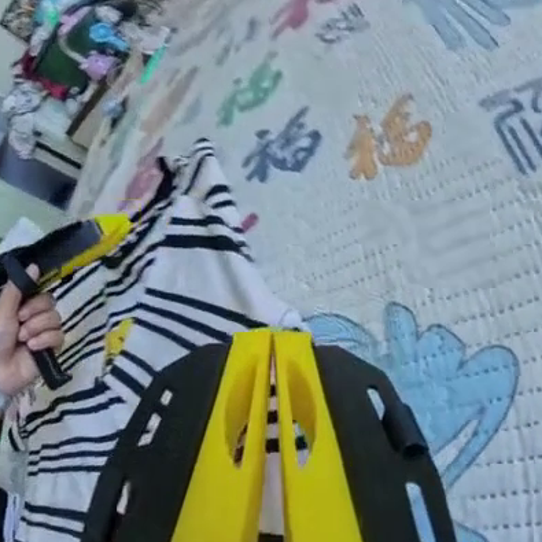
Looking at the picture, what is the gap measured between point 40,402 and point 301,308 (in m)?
0.542

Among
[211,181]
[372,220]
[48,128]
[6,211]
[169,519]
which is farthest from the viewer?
[6,211]

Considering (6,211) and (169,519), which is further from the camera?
(6,211)

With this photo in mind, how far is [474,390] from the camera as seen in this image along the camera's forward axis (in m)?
0.155

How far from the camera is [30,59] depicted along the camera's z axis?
65.07 inches

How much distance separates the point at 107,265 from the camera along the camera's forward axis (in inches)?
20.57

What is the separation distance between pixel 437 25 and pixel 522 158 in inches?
6.62

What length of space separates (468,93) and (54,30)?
1.973 metres

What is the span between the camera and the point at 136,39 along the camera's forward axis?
124.8 cm

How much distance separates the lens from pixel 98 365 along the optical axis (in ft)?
1.414

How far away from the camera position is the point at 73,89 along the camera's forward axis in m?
1.770

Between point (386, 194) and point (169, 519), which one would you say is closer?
point (169, 519)

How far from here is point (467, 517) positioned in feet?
0.420

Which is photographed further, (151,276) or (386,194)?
(151,276)

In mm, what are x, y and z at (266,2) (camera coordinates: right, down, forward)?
(-5, -473, 600)

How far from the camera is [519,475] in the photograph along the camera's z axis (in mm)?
124

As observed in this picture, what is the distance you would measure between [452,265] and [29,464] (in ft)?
2.214

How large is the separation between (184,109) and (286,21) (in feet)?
0.708

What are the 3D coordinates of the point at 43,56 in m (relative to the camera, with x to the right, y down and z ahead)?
(-1.087, -1.094, 1.576)

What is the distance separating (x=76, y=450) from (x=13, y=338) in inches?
7.02

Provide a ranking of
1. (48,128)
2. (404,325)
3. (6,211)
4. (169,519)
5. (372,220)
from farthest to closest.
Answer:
(6,211) → (48,128) → (372,220) → (404,325) → (169,519)

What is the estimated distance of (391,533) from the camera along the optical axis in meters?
0.056

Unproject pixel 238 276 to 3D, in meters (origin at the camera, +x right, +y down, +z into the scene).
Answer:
(-0.025, 0.004, 0.297)
